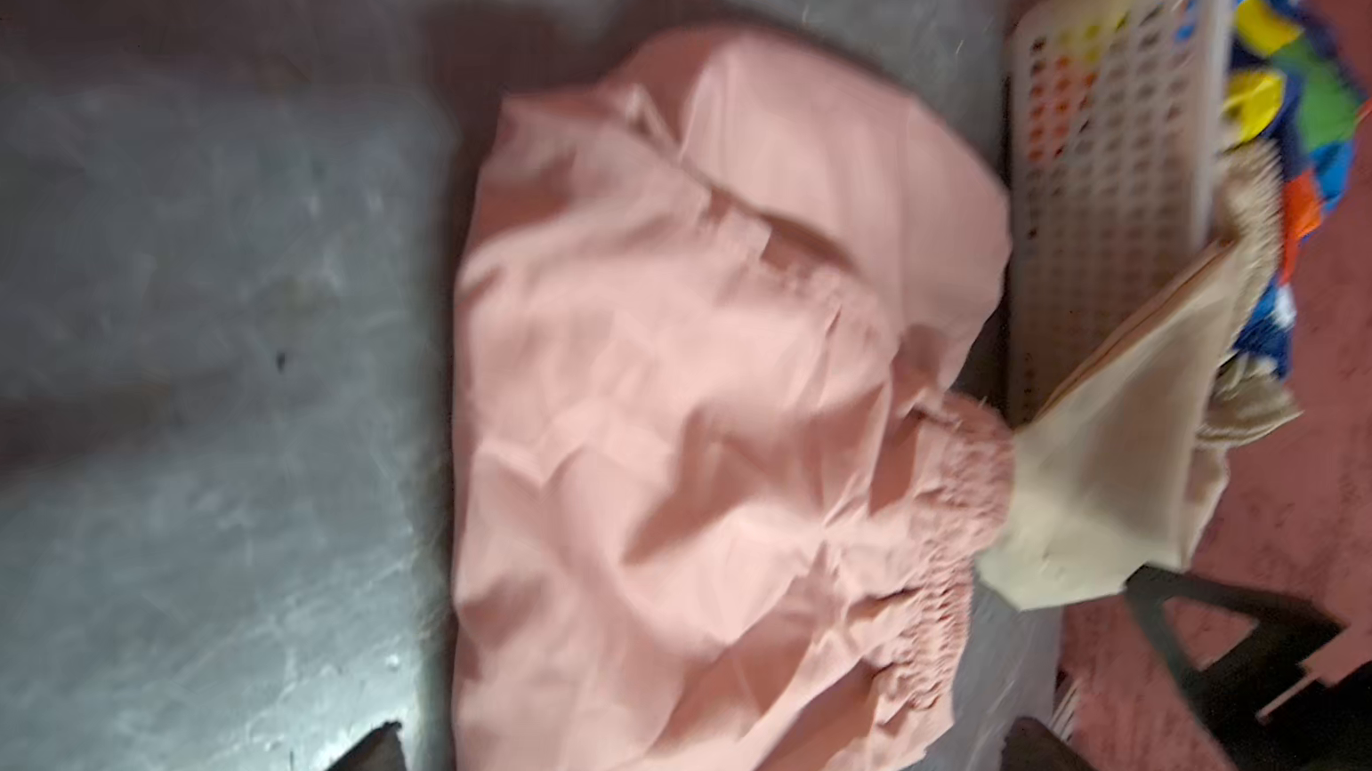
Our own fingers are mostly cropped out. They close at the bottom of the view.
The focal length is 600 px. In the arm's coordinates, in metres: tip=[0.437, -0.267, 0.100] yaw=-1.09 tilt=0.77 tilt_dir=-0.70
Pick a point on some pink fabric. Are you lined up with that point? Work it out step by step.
Pink fabric: pixel (731, 481)
Spot straight below the gripper: (487, 581)
Offset right in the image ≈ 0.079 m
Offset up in the image ≈ 0.009 m
Image right, in the arm's axes = (cos(yaw), sin(yaw)) = (cos(-1.09), sin(-1.09)) = (0.462, -0.887)
Image up, in the arm's axes = (-sin(yaw), cos(yaw)) = (0.887, 0.462)
Move = offset right × image right + offset up × image up = 0.079 × (0.462, -0.887) + 0.009 × (0.887, 0.462) = (0.044, -0.066) m
New position = tip + move = (0.437, -0.267) + (0.044, -0.066) = (0.481, -0.333) m
Length of the move = √(0.044² + (-0.066)²) = 0.079 m
Lined up (within 0.02 m)? 0.079 ≥ 0.02, so no
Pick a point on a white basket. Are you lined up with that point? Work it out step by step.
White basket: pixel (1123, 44)
Spot straight below the gripper: (487, 581)
Offset right in the image ≈ 0.309 m
Offset up in the image ≈ 0.175 m
Image right, in the arm's axes = (cos(yaw), sin(yaw)) = (cos(-1.09), sin(-1.09)) = (0.462, -0.887)
Image up, in the arm's axes = (-sin(yaw), cos(yaw)) = (0.887, 0.462)
Move = offset right × image right + offset up × image up = 0.309 × (0.462, -0.887) + 0.175 × (0.887, 0.462) = (0.298, -0.193) m
New position = tip + move = (0.437, -0.267) + (0.298, -0.193) = (0.735, -0.460) m
Length of the move = √(0.298² + (-0.193)²) = 0.355 m
Lined up (within 0.02 m)? 0.355 ≥ 0.02, so no
